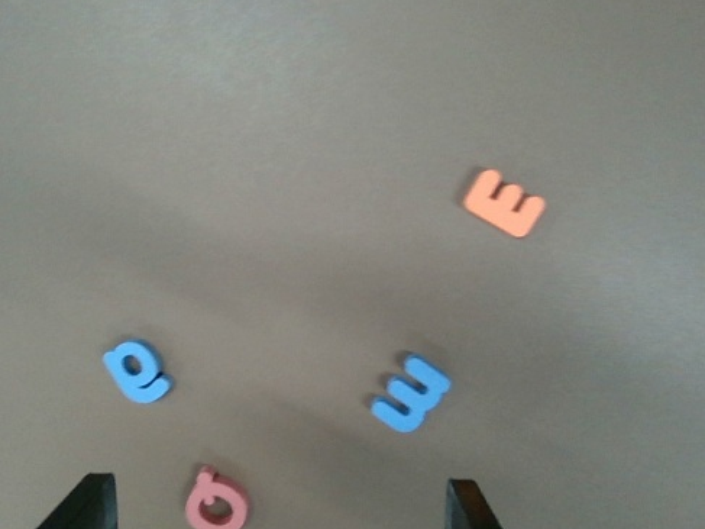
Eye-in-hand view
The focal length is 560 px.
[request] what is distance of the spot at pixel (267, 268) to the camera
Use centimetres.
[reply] ~27.3 centimetres
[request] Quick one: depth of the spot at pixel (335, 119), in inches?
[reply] ~10.3 inches
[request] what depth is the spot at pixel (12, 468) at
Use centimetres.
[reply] ~29.0 centimetres
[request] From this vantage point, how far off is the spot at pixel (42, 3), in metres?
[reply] ~0.252 metres
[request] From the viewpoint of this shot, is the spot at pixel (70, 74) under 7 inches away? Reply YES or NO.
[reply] NO
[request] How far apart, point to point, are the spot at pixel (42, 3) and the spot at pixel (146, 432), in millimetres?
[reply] ~213 millimetres
